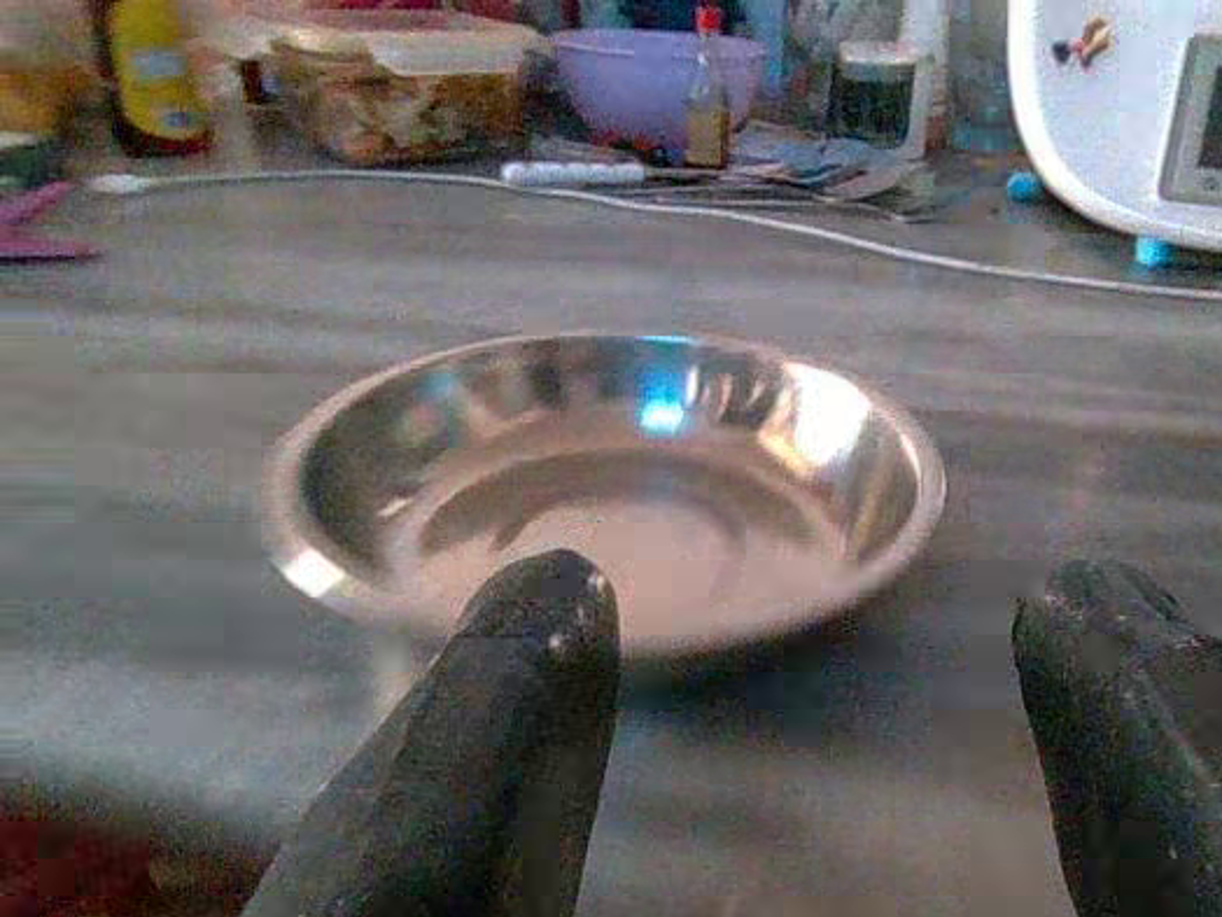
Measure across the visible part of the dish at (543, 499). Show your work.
Physical size ≈ 13.4 cm
Opposite edges: (264, 488), (940, 515)
Size in the image = √((940 - 264)² + (515 - 488)²) = 677 px
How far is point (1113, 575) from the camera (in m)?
0.094
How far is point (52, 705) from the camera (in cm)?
16.9
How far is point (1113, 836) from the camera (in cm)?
7.4
